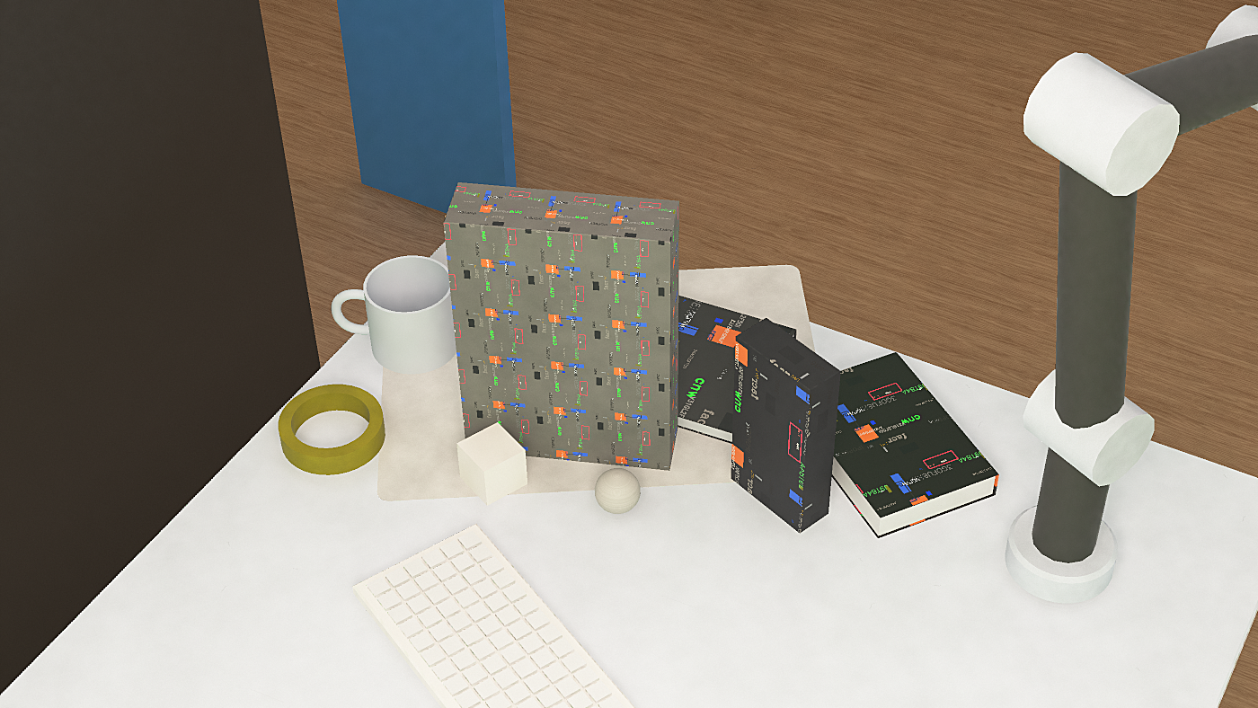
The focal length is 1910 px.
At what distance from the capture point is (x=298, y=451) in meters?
1.81

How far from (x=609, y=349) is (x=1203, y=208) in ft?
6.44

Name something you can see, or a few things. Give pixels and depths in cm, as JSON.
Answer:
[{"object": "mug", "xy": [405, 331], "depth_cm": 188.6}, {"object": "box", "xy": [784, 423], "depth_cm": 169.3}]

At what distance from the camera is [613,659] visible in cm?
165.6

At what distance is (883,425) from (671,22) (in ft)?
7.05

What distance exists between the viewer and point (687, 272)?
203.5cm

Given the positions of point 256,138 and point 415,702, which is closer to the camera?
point 415,702

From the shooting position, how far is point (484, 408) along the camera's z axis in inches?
70.91

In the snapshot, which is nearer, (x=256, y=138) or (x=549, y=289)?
(x=549, y=289)

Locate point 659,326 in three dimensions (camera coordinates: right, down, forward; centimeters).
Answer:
(2.7, -2.4, 169.7)

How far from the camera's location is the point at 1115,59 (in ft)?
12.20

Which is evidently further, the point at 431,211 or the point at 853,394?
the point at 431,211

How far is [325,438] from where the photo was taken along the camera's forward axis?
185.9cm

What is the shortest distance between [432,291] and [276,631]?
1.402ft

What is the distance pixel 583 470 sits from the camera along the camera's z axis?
1.82 m

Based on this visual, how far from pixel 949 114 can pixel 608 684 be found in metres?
2.19

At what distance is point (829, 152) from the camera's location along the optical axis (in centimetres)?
351.0

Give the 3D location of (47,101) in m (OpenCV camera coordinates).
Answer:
(-0.569, -0.247, 1.865)
